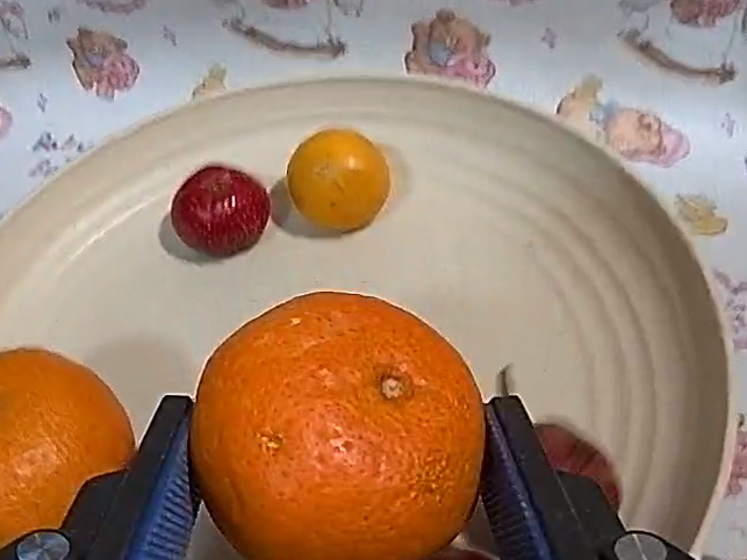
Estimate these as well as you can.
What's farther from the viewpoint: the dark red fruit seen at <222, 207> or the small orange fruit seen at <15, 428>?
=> the dark red fruit
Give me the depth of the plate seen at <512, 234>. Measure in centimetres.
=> 18.9cm
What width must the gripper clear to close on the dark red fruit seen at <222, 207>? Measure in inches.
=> 1.1in
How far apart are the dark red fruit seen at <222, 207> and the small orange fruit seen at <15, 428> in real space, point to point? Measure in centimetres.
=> 8.8cm
